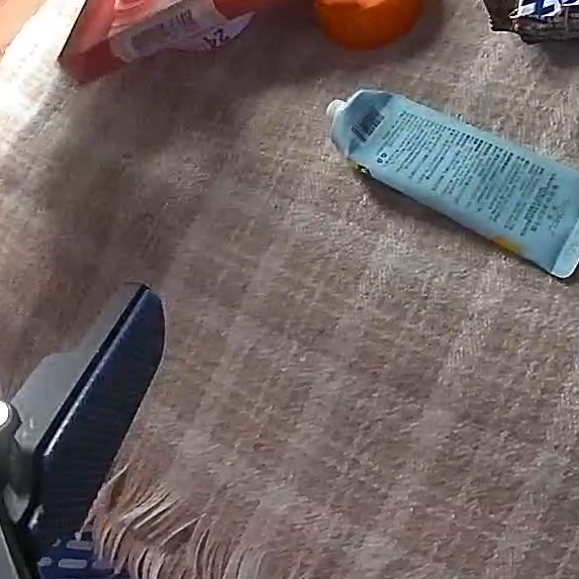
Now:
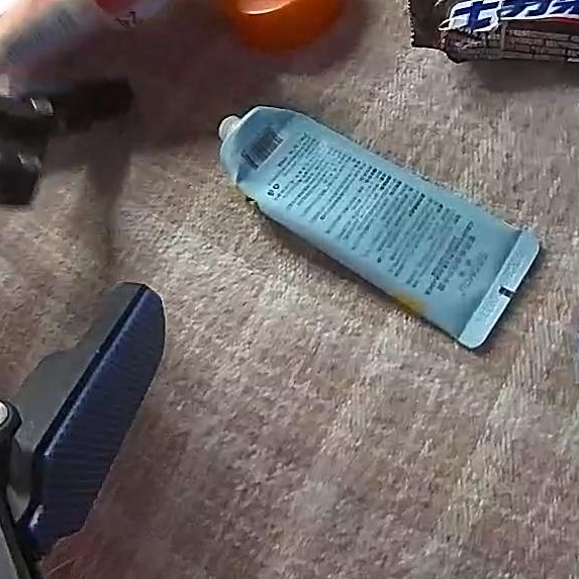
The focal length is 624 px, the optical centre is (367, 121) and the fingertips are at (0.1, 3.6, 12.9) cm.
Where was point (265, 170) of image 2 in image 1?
[372, 142]
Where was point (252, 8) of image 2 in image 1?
[346, 8]
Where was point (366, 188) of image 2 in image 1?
[462, 151]
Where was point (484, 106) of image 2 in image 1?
[554, 80]
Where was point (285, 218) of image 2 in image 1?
[394, 181]
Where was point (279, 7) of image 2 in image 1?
[371, 6]
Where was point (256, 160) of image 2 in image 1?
[363, 134]
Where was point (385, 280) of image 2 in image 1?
[485, 226]
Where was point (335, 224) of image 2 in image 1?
[439, 183]
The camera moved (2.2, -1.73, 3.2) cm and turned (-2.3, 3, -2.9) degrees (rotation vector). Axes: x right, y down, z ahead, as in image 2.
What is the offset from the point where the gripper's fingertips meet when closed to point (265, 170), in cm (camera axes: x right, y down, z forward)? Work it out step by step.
Match in image 1: (372, 142)
Lens distortion: small
Without the rotation = (372, 142) rotated by (2.3, -3, 2.9) degrees = (339, 116)
Disparity in x = 339 - 265 = 74 px
Pixels from centre = 339 - 367 = -28 px
Depth = (focal length * move right - pixels from centre * move ahead) / disparity = (624 * 2.2 - (-28) * 3.2) / 74 = (1372.8 - (-89.6)) / 74 = 1462.4 / 74 = 19.8 cm
Right of the camera = (x - centre x) * depth / focal length = (265 - 367) * 19.8 / 624 = -3.2 cm
Down from the camera = (y - centre y) * depth / focal length = (170 - 121) * 19.8 / 624 = 1.6 cm
From the fingertips = (right, down, depth) - fingertips = (-3.2, 1.6, 19.8) - (0.1, 3.6, 12.9) = (-3.3, -2.0, 6.9) cm
If I closed now, would that point be between the fingertips? no
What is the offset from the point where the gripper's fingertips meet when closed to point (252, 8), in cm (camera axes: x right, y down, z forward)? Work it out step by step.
Match in image 1: (346, 8)
Lens distortion: small
Without the rotation = (346, 8) rotated by (2.3, -3, 2.9) degrees = (319, -20)
Disparity in x = 319 - 252 = 67 px
Pixels from centre = 319 - 367 = -48 px
Depth = (focal length * move right - pixels from centre * move ahead) / disparity = (624 * 2.2 - (-48) * 3.2) / 67 = (1372.8 - (-153.6)) / 67 = 1526.4 / 67 = 22.8 cm
Right of the camera = (x - centre x) * depth / focal length = (252 - 367) * 22.8 / 624 = -4.2 cm
Down from the camera = (y - centre y) * depth / focal length = (8 - 121) * 22.8 / 624 = -4.1 cm
From the fingertips = (right, down, depth) - fingertips = (-4.2, -4.1, 22.8) - (0.1, 3.6, 12.9) = (-4.3, -7.7, 9.9) cm
If I closed now, would that point be between the fingertips? no
